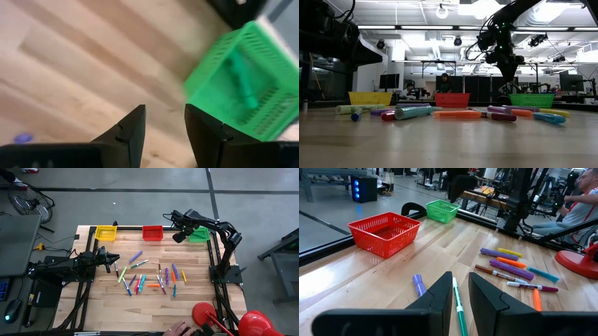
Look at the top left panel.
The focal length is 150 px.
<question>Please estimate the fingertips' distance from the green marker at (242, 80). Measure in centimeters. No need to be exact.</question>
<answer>17 centimetres</answer>
